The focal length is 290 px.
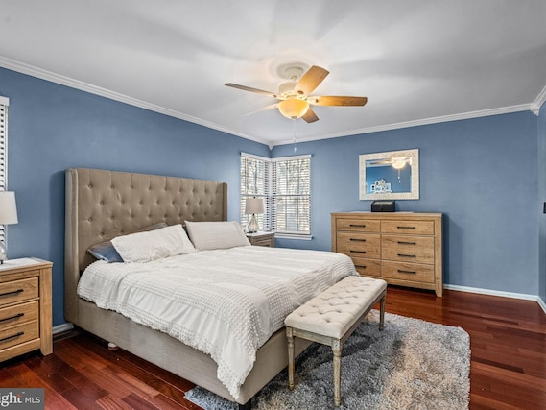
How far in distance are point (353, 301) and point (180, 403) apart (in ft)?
4.31

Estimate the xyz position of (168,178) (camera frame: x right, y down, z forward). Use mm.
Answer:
(-1326, -343, 3819)

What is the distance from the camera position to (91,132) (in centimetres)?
322

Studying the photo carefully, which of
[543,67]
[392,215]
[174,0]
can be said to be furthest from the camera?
[392,215]

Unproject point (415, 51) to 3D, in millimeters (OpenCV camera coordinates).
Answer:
(1149, -1239, 2332)

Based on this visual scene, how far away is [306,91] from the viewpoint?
2.48 metres

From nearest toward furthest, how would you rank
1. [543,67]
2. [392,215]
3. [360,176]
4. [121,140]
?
[543,67]
[121,140]
[392,215]
[360,176]

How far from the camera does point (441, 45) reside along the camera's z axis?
2.24m

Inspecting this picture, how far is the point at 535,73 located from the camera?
2.70 m

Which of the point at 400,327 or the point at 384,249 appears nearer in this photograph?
the point at 400,327

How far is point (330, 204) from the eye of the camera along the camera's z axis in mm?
5254

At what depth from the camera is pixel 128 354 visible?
8.14ft

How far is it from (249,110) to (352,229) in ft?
7.59

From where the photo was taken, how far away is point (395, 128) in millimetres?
4566

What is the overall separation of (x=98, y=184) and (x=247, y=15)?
2244 millimetres

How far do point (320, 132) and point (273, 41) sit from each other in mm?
2906

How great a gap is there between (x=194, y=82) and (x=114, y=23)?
1.00 metres

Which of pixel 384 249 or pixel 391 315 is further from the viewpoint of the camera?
pixel 384 249

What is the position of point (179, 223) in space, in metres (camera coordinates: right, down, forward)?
(-1.23, 0.24, 3.96)

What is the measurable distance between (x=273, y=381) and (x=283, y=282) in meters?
0.67

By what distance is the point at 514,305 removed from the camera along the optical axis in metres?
3.42

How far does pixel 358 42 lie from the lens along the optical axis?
2.23 m

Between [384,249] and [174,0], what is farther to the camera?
[384,249]
